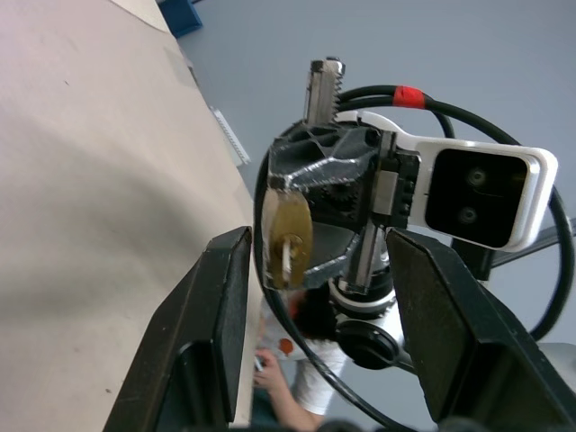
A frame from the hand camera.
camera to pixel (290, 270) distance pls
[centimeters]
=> Roughly 9.2 cm.
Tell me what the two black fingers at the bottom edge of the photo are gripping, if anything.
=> Nothing, they are open
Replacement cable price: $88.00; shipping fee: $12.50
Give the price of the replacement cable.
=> $88.00
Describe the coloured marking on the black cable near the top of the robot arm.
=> A red band
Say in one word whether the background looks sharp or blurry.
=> Blurry
